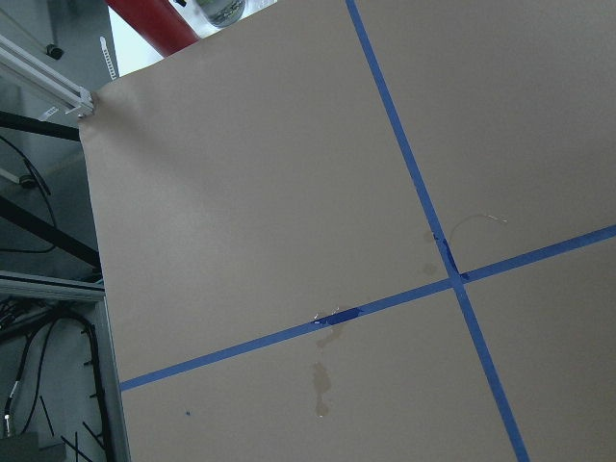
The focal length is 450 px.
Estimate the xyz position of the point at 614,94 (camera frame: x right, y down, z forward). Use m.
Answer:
(0.294, -0.133, 0.427)

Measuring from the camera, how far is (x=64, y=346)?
1.48 meters

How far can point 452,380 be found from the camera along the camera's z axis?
0.42 metres

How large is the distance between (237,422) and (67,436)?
1.24m

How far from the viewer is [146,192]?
0.57m

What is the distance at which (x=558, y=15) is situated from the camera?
0.46 metres

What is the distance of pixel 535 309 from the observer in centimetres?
41.1

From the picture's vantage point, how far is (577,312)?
0.40 m

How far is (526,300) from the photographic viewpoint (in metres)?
0.41

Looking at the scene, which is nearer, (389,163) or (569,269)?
(569,269)

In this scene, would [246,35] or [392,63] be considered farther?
[246,35]

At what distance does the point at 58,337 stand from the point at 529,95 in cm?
157.0

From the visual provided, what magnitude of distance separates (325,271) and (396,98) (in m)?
0.20

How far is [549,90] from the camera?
0.45 meters

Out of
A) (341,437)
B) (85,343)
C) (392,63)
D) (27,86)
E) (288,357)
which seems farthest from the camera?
(85,343)

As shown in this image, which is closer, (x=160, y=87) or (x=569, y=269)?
(x=569, y=269)

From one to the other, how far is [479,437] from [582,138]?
11.71 inches

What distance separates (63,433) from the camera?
1.42 m

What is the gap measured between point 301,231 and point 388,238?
0.313 feet

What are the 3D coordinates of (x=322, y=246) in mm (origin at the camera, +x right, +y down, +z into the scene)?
(16, 14, 484)

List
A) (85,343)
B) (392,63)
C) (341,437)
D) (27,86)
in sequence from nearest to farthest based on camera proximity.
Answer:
(341,437), (392,63), (27,86), (85,343)

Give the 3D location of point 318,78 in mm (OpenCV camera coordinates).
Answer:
(11, -182, 526)

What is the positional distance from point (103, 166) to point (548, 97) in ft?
1.75
